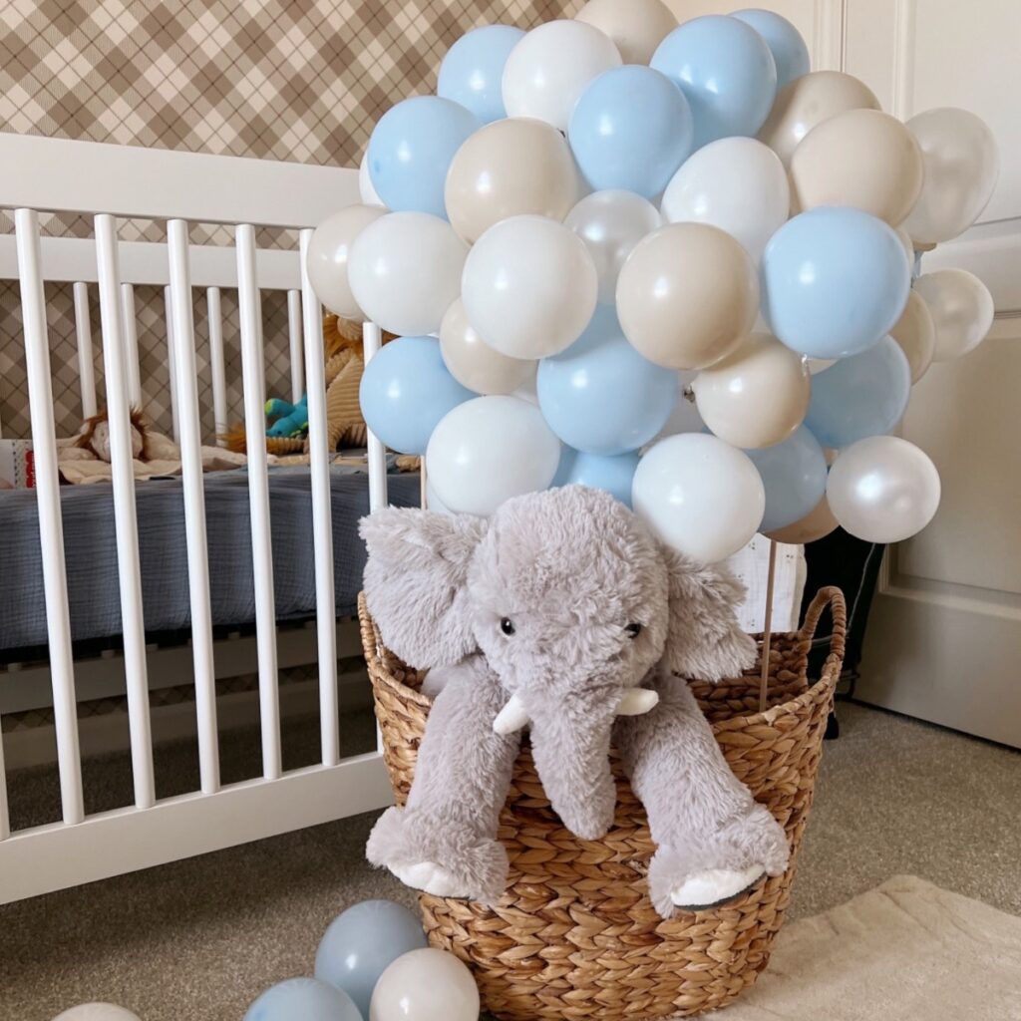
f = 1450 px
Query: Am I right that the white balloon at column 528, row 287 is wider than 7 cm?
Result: yes
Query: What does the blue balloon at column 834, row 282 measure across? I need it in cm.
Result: 12.7 cm
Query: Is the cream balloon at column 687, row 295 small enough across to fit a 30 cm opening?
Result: yes
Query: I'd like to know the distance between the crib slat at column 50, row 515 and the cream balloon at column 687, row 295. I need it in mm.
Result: About 715 mm apart.
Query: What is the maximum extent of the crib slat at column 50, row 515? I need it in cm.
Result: That's around 63.6 cm.
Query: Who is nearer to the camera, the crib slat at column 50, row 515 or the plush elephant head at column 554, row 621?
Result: The plush elephant head is in front.
